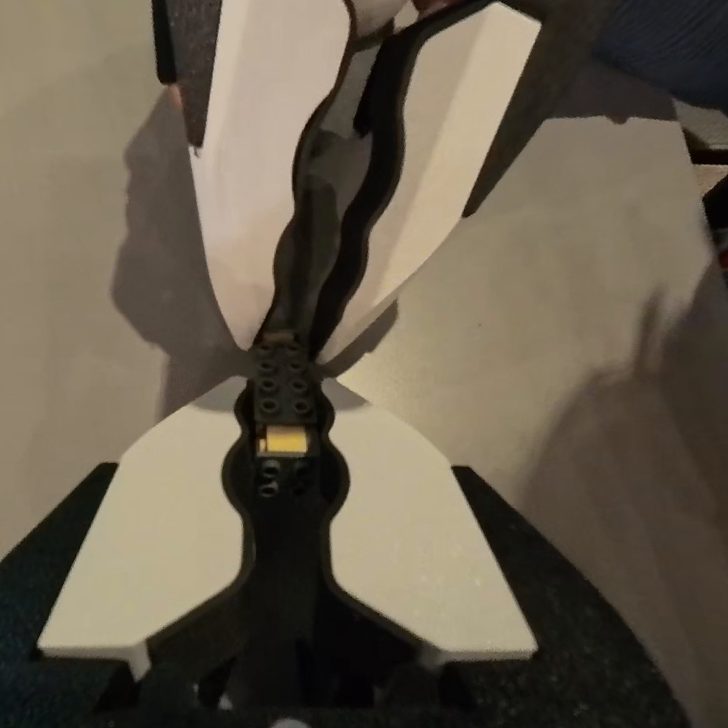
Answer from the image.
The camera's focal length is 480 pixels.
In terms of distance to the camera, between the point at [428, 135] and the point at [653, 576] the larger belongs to the point at [653, 576].
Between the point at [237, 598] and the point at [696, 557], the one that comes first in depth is the point at [237, 598].
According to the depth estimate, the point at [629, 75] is 27.8 cm from the camera.
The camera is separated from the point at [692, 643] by 16.4 cm.
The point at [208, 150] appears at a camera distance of 10.7 cm.
